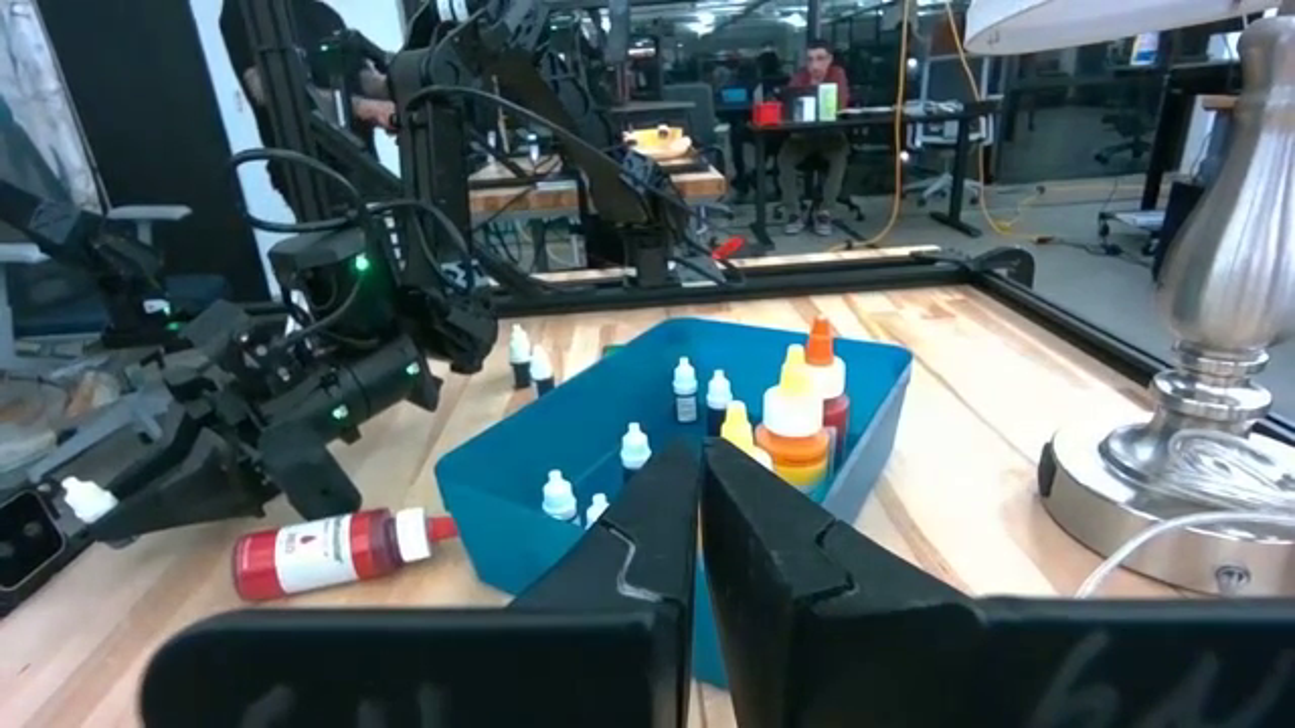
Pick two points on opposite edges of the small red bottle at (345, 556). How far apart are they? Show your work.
Physical span ≈ 3.4 cm
Endpoints: (337, 516), (350, 581)
Span in the image = √((350 − 337)² + (581 − 516)²) = 66 px
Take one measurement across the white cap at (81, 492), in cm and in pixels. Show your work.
Physical span ≈ 2.9 cm
Endpoints: (66, 477), (103, 514)
Span in the image = √((103 − 66)² + (514 − 477)²) = 52 px
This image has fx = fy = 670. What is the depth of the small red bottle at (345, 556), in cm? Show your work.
Distance from the camera = focal length × physical span ÷ span in the image = 670 × 3.4 ÷ 66 = 34.5 cm
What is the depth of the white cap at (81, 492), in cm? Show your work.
Distance from the camera = focal length × physical span ÷ span in the image = 670 × 2.9 ÷ 52 = 37.4 cm
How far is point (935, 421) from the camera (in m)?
0.47
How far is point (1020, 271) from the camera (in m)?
0.74
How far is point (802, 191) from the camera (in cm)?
376.5
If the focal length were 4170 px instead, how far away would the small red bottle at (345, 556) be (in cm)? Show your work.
Distance from the camera = focal length × physical span ÷ span in the image = 4170 × 3.4 ÷ 66 = 214.8 cm
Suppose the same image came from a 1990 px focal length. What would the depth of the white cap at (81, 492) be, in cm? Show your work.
Distance from the camera = focal length × physical span ÷ span in the image = 1990 × 2.9 ÷ 52 = 111.0 cm
